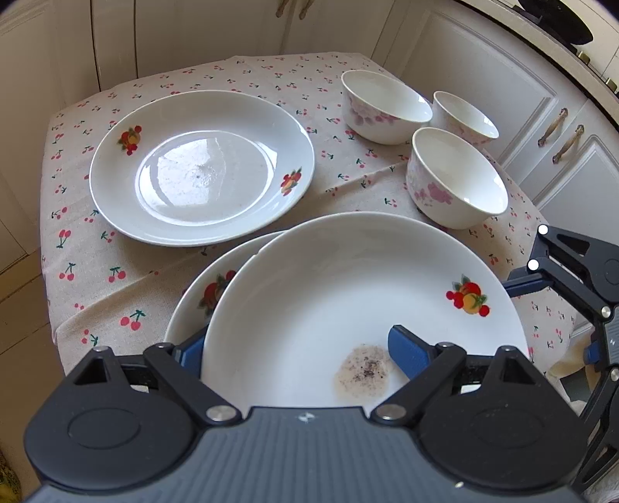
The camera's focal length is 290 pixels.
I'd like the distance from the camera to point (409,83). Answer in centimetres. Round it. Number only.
76
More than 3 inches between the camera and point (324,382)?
Yes.
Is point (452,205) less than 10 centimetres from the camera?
No.
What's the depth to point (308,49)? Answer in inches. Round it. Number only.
25
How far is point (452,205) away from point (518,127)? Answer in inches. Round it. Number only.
26
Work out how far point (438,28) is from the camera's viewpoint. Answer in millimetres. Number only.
571
